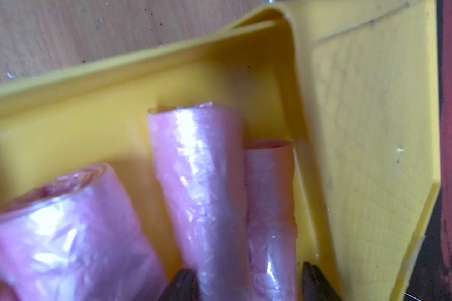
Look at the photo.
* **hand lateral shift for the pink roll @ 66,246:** 2.0 inches left
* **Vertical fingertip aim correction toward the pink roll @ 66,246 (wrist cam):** up
